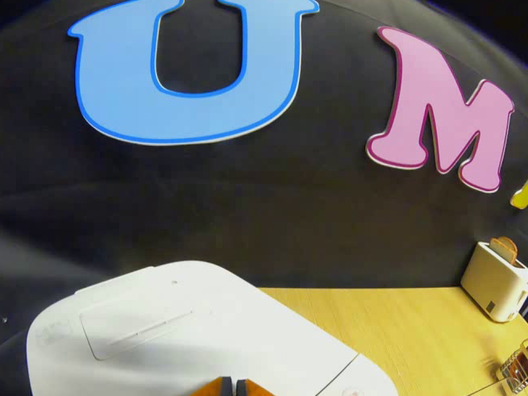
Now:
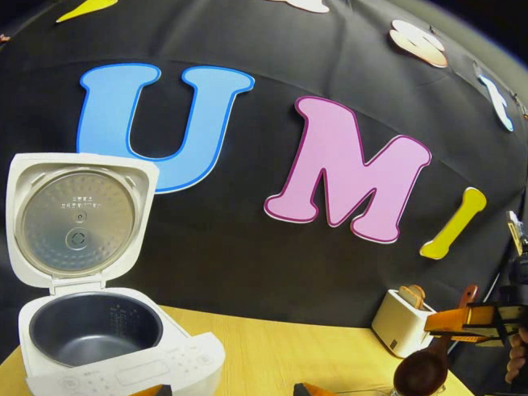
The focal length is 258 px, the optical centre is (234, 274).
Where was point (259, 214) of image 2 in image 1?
[360, 159]
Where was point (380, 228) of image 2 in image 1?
[485, 176]
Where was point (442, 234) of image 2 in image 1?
out of view
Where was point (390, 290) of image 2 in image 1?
[480, 243]
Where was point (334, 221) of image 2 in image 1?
[443, 167]
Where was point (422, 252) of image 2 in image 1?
[513, 201]
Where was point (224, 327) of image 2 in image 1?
[311, 304]
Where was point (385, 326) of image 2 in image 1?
[478, 285]
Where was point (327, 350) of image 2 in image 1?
[428, 320]
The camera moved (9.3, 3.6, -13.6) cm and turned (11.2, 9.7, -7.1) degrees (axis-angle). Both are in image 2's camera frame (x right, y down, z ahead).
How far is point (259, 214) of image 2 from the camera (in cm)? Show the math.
Same point in image 1: (360, 159)
Lens distortion: too large to triangulate
Depth ≈ 50.7 cm
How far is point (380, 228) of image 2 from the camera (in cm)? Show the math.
Same point in image 1: (485, 176)
Lens distortion: too large to triangulate
Depth ≈ 53.7 cm
